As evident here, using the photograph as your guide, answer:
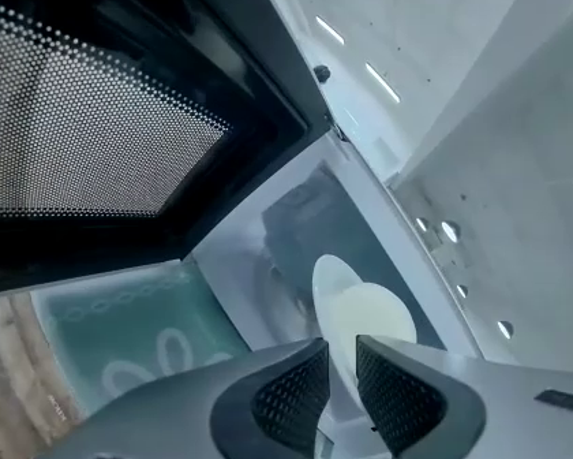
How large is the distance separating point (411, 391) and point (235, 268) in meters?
0.249

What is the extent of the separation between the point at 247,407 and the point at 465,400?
68 millimetres

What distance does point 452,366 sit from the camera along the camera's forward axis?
5.1cm

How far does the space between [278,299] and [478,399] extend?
0.247m

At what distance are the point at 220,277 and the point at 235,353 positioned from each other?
0.328ft

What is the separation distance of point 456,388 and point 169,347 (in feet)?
0.808

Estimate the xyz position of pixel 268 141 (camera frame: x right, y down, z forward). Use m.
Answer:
(-0.019, -0.081, 0.189)

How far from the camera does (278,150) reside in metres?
0.200

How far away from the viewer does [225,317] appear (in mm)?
271

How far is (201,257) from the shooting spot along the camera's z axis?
288 mm

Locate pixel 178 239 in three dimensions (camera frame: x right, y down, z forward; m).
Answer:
(-0.136, 0.011, 0.257)

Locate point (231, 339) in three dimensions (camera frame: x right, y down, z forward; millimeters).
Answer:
(-77, 141, 254)

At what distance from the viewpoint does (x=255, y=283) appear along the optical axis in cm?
27.3

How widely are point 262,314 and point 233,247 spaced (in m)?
0.097

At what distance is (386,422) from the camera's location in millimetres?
70

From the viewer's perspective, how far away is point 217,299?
28.0cm

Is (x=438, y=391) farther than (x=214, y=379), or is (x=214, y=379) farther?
(x=214, y=379)

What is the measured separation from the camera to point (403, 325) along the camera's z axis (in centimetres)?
13.7

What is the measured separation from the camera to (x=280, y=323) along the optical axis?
0.873 ft
